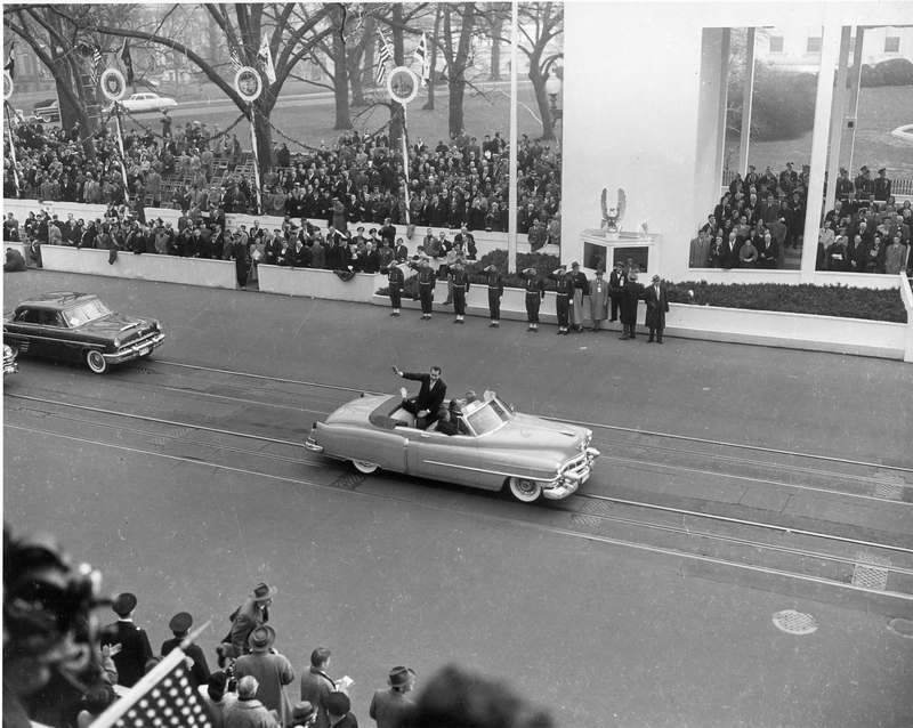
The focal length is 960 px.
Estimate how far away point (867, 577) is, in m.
10.367
